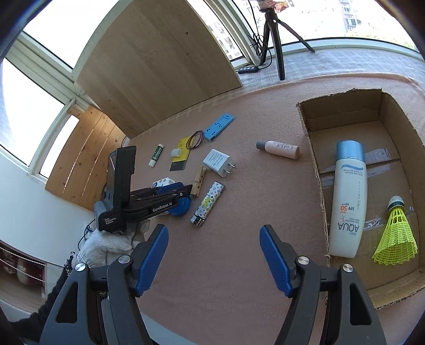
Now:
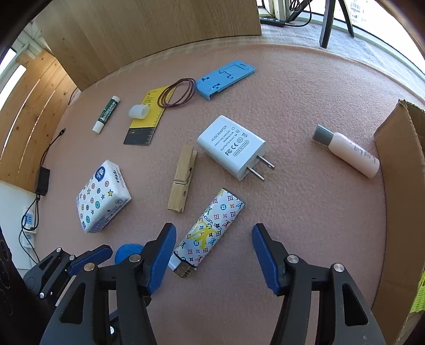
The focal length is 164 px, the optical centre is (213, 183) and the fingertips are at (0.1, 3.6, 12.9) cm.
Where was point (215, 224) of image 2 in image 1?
[211, 196]
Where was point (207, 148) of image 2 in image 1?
[207, 165]
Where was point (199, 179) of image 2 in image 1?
[207, 180]
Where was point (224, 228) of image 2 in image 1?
[215, 197]
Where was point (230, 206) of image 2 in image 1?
[217, 187]
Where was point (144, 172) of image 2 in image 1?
[181, 182]
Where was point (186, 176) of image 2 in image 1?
[199, 179]
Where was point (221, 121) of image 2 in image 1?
[212, 151]
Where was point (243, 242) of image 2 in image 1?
[224, 204]
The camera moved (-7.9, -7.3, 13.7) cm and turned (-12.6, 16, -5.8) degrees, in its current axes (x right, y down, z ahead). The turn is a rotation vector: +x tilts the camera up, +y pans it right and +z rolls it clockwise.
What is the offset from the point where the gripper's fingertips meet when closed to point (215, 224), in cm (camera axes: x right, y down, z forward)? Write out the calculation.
Same point in image 1: (211, 196)
Lens distortion: small
Corrected for the turn = (211, 196) rotated by (12.6, -16, 5.8) degrees = (164, 157)
Disparity in y = 157 - 224 = -67 px
Pixels from centre = 157 - 183 = -26 px
Depth = (focal length * move down - pixels from centre * move ahead) / disparity = (164 * (-7.3) - (-26) * 13.7) / (-67) = (-1197.2 - (-356.2)) / (-67) = -841 / (-67) = 12.6 cm
Right of the camera = (x - centre x) * depth / focal length = (215 - 213) * 12.6 / 164 = 0.2 cm
Down from the camera = (y - centre y) * depth / focal length = (224 - 183) * 12.6 / 164 = 3.2 cm
From the fingertips = (right, down, depth) - fingertips = (0.2, 3.2, 12.6) - (0.1, 3.6, 12.9) = (0.1, -0.4, -0.3) cm
Between the fingers? yes
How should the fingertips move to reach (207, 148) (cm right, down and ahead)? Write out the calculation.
Same point in image 1: (207, 165)
Lens distortion: small
Corrected for the turn = (207, 165) rotated by (12.6, -16, 5.8) degrees = (162, 122)
Disparity in x = 162 - 207 = -45 px
Pixels from centre = 162 - 213 = -51 px
Depth = (focal length * move right - pixels from centre * move ahead) / disparity = (164 * (-7.9) - (-51) * 13.7) / (-45) = (-1295.6 - (-698.7)) / (-45) = -596.9 / (-45) = 13.3 cm
Right of the camera = (x - centre x) * depth / focal length = (207 - 213) * 13.3 / 164 = -0.5 cm
Down from the camera = (y - centre y) * depth / focal length = (148 - 183) * 13.3 / 164 = -2.8 cm
From the fingertips = (right, down, depth) - fingertips = (-0.5, -2.8, 13.3) - (0.1, 3.6, 12.9) = (-0.6, -6.4, 0.4) cm
Between the fingers? no
